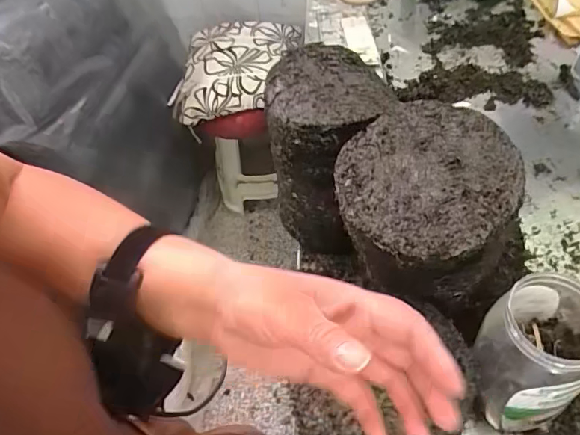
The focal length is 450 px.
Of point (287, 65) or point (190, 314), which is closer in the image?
point (190, 314)

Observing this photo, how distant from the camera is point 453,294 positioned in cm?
56.1

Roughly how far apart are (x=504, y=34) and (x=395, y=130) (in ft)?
2.92

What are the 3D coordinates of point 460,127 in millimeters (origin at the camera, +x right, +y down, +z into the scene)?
(191, -101, 479)

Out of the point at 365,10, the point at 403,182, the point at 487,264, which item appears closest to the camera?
the point at 403,182

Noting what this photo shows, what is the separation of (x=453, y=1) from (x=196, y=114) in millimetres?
861

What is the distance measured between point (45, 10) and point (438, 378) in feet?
3.99

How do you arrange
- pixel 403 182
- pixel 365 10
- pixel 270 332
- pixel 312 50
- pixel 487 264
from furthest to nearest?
1. pixel 365 10
2. pixel 312 50
3. pixel 487 264
4. pixel 403 182
5. pixel 270 332

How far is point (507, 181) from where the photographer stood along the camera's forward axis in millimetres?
433

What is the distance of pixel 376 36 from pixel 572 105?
1.953ft

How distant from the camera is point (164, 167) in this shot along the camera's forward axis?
1321 millimetres

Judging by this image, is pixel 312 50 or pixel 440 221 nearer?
pixel 440 221

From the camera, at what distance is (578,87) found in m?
0.97

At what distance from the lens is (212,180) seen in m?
1.68

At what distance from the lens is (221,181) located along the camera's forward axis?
65.58 inches

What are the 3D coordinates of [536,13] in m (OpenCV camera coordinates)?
(0.717, -0.596, 1.205)

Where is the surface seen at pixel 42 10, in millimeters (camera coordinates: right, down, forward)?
(-552, -473, 1120)

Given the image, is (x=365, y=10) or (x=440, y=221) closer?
(x=440, y=221)

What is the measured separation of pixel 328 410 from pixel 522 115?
811 mm

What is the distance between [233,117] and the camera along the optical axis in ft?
4.50

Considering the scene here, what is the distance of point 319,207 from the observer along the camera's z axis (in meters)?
0.69

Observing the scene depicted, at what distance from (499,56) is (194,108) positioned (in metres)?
0.87

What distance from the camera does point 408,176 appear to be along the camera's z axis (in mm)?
469
